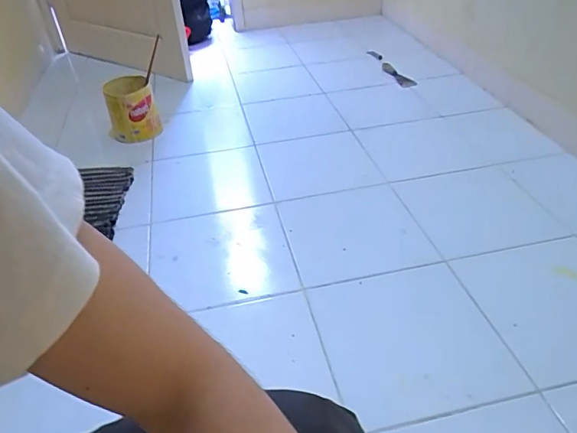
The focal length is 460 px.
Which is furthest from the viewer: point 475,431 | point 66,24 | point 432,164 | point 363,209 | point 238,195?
point 66,24

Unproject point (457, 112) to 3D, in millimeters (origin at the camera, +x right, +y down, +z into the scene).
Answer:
(522, -323, 1416)

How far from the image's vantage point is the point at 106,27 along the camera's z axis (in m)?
1.987

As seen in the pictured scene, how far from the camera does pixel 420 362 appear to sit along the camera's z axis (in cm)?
76.6

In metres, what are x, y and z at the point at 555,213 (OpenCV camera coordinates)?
(0.636, -0.008, 1.088)

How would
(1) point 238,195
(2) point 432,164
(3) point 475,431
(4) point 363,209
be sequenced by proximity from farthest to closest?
(2) point 432,164
(1) point 238,195
(4) point 363,209
(3) point 475,431

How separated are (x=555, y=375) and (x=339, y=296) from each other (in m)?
0.371

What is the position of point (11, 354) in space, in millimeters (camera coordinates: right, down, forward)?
(-126, 63, 208)

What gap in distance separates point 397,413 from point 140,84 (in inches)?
47.05

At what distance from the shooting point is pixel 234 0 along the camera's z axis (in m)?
2.456

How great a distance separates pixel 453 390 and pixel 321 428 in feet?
1.442

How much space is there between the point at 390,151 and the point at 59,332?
1.406 metres

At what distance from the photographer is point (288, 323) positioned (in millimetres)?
836

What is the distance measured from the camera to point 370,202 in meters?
1.122

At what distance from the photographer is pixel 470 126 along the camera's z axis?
1.352 m

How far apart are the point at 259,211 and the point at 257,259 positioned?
0.552 feet

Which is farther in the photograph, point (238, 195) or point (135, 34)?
point (135, 34)

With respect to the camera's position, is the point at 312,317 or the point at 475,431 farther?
the point at 312,317

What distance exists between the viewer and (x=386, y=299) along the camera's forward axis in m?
0.867

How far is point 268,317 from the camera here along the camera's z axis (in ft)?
2.789

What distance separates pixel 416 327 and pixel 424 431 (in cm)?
19.9

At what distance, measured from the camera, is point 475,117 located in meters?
1.358

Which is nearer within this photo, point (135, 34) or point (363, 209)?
point (363, 209)
